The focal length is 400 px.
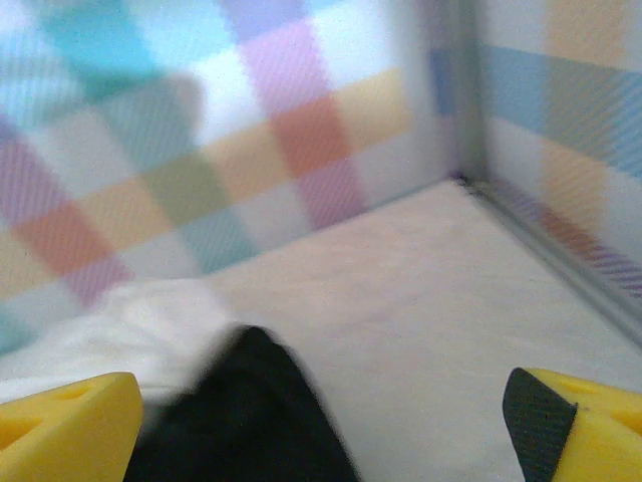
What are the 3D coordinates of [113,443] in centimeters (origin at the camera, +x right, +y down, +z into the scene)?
(-4.3, 4.3, 8.3)

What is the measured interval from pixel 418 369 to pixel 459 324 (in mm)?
59

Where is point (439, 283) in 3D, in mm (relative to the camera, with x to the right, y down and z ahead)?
(127, 42, 406)

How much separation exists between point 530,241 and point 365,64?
0.279 m

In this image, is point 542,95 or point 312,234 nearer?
point 542,95

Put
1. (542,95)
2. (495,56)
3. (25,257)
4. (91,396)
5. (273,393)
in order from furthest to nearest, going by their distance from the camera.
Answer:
(25,257) > (495,56) > (542,95) > (273,393) > (91,396)

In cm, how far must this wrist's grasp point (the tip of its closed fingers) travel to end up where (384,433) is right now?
24.7

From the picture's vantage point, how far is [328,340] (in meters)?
0.394

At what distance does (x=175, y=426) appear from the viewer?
229 millimetres

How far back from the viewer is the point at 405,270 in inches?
17.22

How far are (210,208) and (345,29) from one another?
0.277 meters

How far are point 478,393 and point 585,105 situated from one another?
271 millimetres

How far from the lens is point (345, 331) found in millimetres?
396

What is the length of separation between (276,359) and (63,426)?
203mm

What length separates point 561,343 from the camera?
0.316m

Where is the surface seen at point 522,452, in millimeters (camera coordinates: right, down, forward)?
(46, 46, 86)

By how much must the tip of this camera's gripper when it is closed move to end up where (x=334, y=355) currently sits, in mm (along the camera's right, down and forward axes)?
(16, 74, 285)

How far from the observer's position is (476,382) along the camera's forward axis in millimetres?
314

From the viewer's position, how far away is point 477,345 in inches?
13.34

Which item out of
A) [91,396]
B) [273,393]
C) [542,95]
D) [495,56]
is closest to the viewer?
[91,396]

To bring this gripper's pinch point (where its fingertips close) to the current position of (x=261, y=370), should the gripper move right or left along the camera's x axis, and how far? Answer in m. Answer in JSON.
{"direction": "left", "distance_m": 0.037}

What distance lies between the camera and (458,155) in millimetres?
565

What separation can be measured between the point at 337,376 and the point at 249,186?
0.279m

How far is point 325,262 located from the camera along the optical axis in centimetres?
49.0

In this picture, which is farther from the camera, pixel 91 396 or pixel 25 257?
pixel 25 257

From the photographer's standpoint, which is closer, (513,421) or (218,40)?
(513,421)

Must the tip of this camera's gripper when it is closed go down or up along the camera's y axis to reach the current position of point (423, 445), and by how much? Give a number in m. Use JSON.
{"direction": "down", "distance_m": 0.115}
